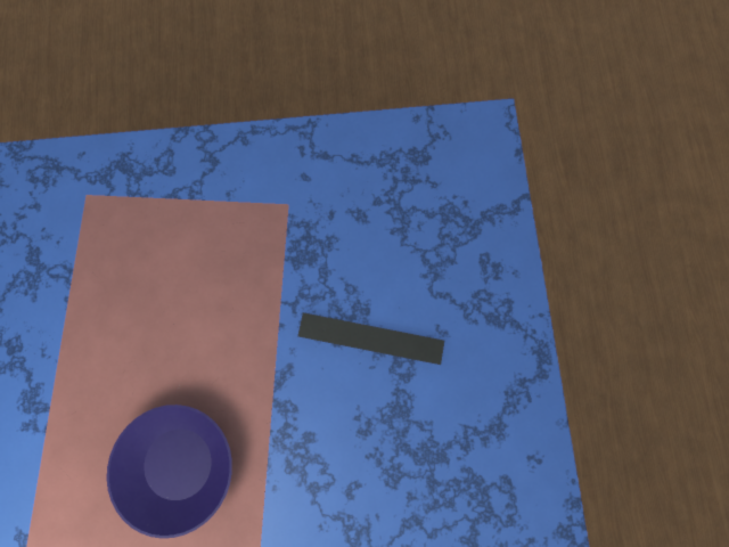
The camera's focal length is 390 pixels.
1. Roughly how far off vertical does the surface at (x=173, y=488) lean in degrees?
90°.
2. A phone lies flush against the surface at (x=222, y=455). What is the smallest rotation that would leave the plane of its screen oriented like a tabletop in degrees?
37°.
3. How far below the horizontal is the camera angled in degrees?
81°.
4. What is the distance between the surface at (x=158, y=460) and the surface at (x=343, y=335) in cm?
27 cm.
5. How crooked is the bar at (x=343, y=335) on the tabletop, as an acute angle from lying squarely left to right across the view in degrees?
11°.
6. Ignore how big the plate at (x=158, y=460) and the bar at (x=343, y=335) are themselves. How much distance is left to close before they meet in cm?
14 cm.
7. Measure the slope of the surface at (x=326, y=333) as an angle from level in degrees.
0°.
